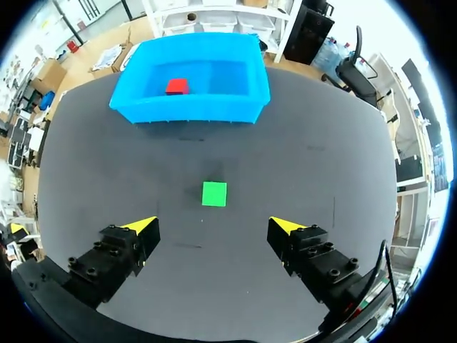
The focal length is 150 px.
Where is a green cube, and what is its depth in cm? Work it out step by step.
Location: (214, 194)
Opposite edges: (214, 181), (214, 206)
Span in the image = 206 - 181 = 25 px
Physical span: about 3.1 cm
Depth = focal length * physical span / span in the image = 150 * 3.1 / 25 = 18.6 cm
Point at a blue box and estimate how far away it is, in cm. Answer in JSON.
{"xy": [191, 111], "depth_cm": 20.1}
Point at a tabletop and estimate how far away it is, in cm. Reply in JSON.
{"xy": [321, 179], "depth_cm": 21.4}
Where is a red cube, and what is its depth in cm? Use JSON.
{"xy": [177, 86], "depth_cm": 20.9}
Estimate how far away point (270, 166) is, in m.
0.217
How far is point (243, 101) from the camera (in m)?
0.168
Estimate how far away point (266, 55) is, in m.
1.146
